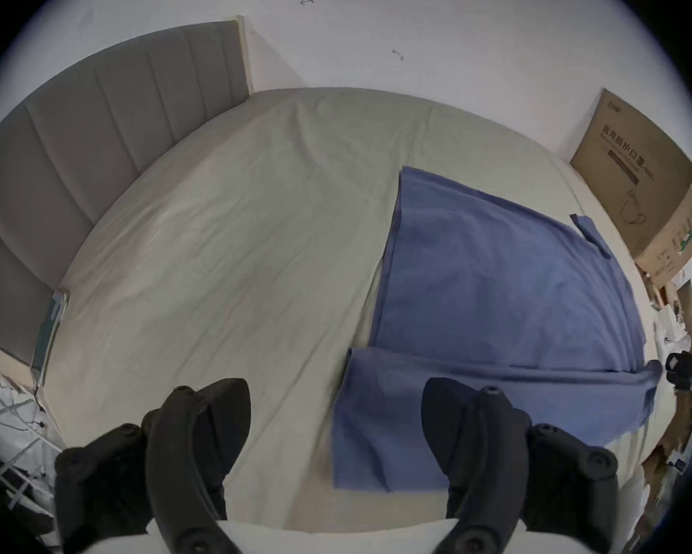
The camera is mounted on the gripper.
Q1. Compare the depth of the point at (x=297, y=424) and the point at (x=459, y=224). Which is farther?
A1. The point at (x=459, y=224)

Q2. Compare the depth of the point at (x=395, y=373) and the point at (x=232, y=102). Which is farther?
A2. The point at (x=232, y=102)

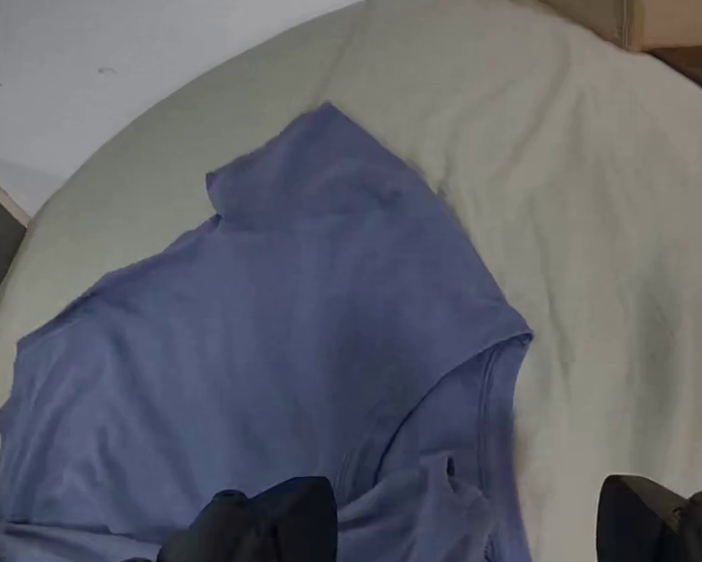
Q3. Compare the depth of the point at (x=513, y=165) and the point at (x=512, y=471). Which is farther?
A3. The point at (x=513, y=165)

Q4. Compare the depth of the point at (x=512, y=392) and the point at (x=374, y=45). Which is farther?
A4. The point at (x=374, y=45)

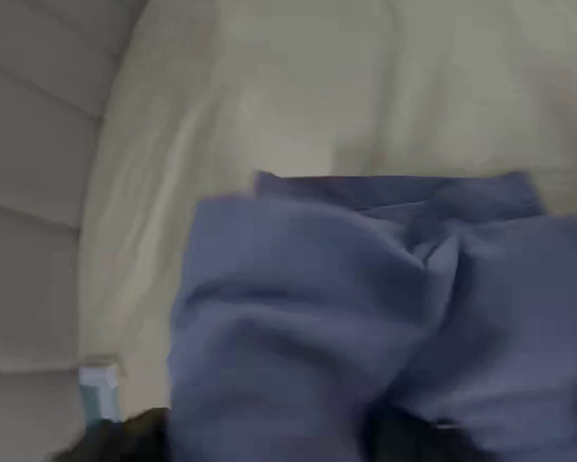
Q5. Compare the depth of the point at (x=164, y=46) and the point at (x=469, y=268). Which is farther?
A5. The point at (x=164, y=46)

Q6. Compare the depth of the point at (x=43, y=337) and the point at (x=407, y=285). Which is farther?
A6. The point at (x=43, y=337)

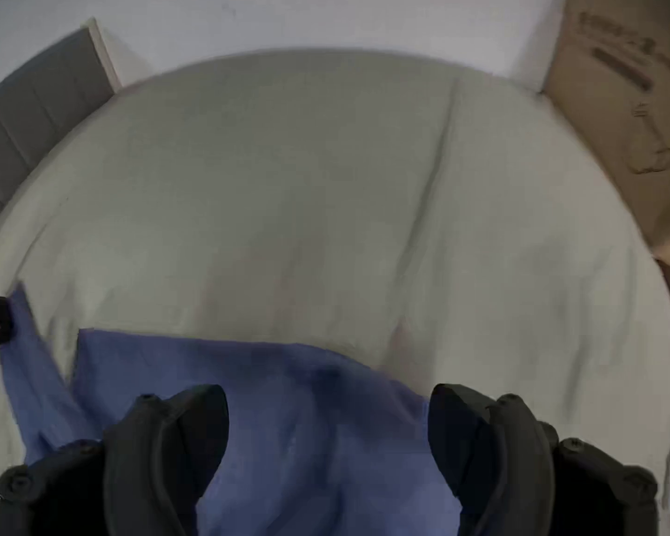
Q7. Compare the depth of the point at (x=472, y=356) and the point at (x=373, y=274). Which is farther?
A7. The point at (x=373, y=274)

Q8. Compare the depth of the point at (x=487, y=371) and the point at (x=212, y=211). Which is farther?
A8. The point at (x=212, y=211)

